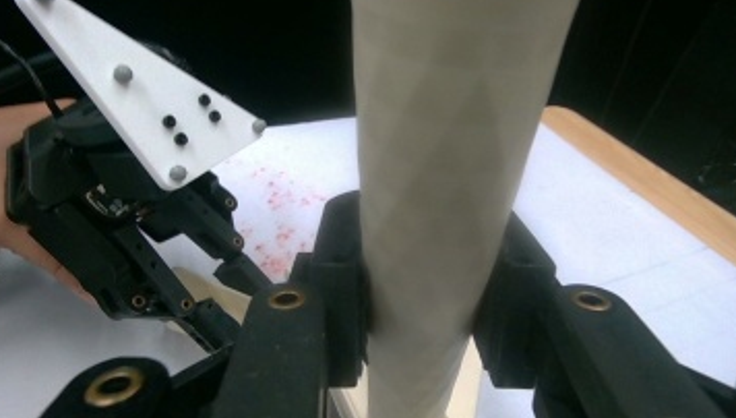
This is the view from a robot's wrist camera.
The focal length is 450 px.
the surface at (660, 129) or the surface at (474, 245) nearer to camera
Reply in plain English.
The closer one is the surface at (474, 245).
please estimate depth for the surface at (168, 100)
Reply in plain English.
Its depth is about 6.4 in.
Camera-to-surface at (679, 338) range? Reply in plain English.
10.9 in.
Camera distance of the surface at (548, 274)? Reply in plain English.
3.0 in from the camera.
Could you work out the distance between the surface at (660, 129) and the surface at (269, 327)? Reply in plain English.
Roughly 60.0 in in a straight line.
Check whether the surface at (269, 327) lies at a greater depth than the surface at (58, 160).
no
